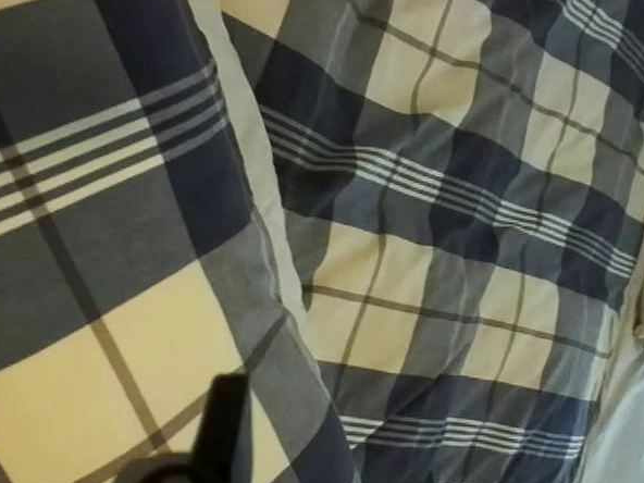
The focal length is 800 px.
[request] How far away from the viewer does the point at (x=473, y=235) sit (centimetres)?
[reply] 99.1 cm.
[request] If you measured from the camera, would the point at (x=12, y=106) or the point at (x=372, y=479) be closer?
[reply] The point at (x=12, y=106).
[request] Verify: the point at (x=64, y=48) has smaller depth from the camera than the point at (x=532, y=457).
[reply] Yep.
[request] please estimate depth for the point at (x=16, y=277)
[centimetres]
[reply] 40.2 cm.
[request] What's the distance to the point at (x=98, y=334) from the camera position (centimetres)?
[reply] 42.8 cm.
